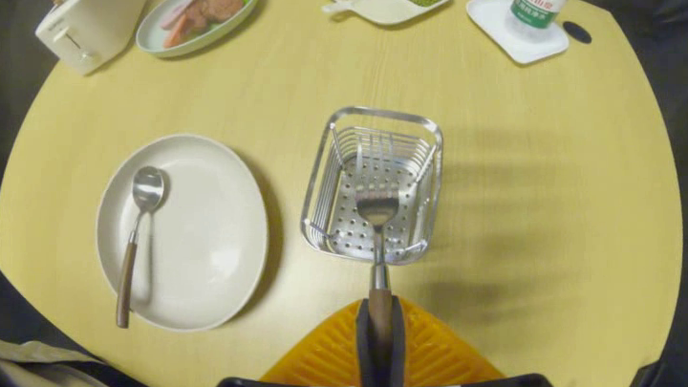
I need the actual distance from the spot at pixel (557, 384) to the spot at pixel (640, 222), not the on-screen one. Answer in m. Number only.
0.245
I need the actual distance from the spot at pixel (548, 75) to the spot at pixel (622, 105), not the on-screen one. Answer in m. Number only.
0.134
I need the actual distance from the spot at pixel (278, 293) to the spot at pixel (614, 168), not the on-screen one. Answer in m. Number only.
0.413
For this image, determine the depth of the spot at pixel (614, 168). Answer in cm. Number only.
27.4
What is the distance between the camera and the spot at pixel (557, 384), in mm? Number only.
214
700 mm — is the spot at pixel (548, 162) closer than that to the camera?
Yes.
